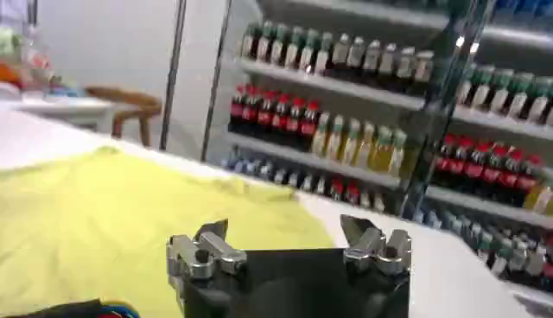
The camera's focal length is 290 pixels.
Not the pixel distance, the real one: how far is the shirt at pixel [95, 207] from the point at [331, 18]? Give it in metres. Answer in JSON.
Answer: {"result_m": 1.40}
Which sits further from the lens, the shirt at pixel [95, 207] or the point at [539, 183]? Answer in JSON.
Answer: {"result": "point at [539, 183]"}
Quick one: depth of the point at [250, 124]? Give it in metres. Answer in JSON.
Answer: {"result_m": 1.44}
